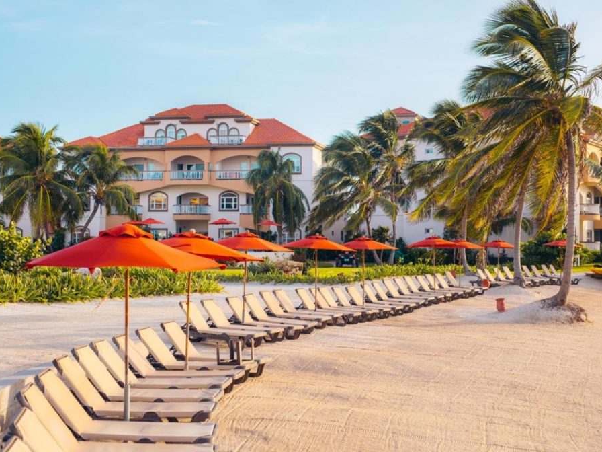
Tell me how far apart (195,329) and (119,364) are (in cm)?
384

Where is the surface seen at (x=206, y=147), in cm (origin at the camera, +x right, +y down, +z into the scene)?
(-692, -574, 5165)

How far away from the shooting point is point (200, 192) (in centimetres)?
5269

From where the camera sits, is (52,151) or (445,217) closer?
(445,217)

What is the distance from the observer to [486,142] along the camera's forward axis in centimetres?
1839

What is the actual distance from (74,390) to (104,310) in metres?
10.2

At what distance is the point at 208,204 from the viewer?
172ft

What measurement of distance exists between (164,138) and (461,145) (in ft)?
96.5

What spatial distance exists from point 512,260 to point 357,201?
1081 centimetres

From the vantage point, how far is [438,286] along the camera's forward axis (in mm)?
23007

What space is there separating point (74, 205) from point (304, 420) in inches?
1323

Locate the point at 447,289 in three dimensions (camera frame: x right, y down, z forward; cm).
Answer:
(470, 203, 2241)

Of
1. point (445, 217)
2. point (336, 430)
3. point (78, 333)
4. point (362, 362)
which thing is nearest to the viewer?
point (336, 430)

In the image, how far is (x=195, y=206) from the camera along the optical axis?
168 ft

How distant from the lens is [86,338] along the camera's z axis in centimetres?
1208

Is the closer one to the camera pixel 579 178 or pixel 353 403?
pixel 353 403

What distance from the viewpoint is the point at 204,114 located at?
54.2 meters

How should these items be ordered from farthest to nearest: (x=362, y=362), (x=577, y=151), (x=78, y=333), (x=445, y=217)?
1. (x=445, y=217)
2. (x=577, y=151)
3. (x=78, y=333)
4. (x=362, y=362)

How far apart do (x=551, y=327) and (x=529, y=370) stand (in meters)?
5.77

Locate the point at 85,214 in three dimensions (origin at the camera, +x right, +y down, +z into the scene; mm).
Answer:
(-15848, -865, 52017)

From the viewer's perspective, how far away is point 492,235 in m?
44.7

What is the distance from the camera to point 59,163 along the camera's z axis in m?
43.1

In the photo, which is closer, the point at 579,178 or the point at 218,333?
the point at 218,333
